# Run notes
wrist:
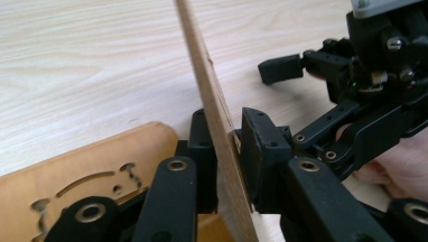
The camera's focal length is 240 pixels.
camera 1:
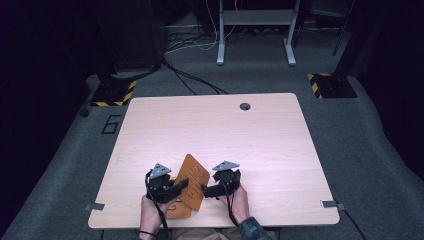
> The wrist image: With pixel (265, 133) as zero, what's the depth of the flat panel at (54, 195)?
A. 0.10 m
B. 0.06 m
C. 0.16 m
B. 0.06 m
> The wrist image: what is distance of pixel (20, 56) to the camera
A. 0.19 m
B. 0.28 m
A. 0.19 m
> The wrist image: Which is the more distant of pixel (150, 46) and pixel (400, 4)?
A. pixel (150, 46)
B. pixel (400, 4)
A. pixel (150, 46)
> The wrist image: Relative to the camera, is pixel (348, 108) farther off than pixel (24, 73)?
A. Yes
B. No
B. No
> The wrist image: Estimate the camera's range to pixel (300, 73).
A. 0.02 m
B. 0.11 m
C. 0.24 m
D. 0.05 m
C. 0.24 m
